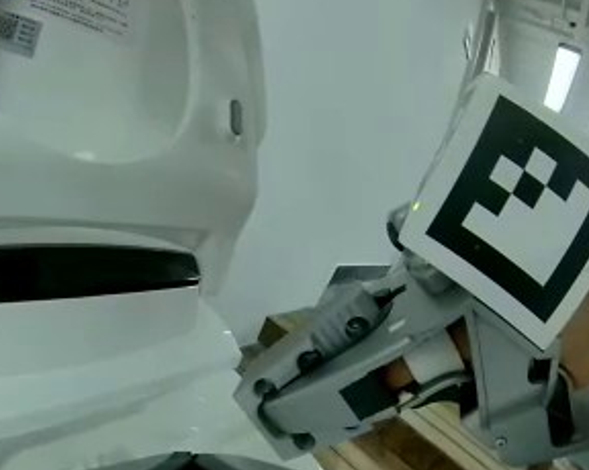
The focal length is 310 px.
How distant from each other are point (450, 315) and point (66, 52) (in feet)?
1.167

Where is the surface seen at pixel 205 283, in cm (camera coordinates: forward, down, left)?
(34.2, 5.4, 10.0)

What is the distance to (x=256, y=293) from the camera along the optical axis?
0.915 metres

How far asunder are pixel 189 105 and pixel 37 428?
0.317 meters

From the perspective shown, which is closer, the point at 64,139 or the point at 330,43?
the point at 64,139

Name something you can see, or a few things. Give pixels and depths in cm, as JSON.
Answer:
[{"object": "white toilet", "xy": [37, 97], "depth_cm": 21.3}]

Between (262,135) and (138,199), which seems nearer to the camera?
(138,199)

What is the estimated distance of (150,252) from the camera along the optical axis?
0.933 feet

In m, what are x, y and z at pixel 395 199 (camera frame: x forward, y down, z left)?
(1.512, -0.169, -0.466)

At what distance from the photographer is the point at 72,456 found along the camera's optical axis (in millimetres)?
219

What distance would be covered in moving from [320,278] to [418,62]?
92.9 centimetres

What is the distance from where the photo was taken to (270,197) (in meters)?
0.800

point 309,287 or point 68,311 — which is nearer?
point 68,311

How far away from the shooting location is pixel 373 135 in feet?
3.658

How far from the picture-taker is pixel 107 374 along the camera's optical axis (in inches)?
8.31

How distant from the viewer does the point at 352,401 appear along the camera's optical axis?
129 mm

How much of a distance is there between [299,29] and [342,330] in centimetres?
73.5

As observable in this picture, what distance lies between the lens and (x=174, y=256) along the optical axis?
31.1cm
